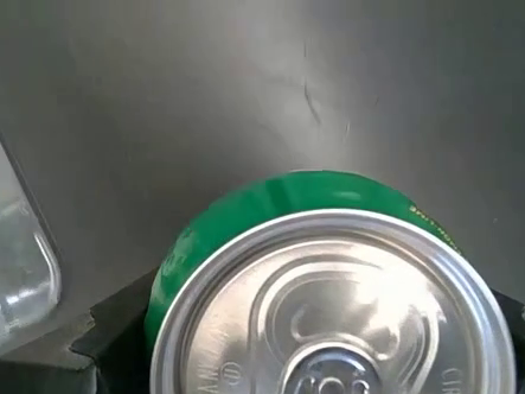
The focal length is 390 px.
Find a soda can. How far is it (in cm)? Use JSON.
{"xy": [326, 324], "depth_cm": 6.3}
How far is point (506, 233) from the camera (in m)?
0.20
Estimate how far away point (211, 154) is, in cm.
20.3
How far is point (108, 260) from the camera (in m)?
0.21
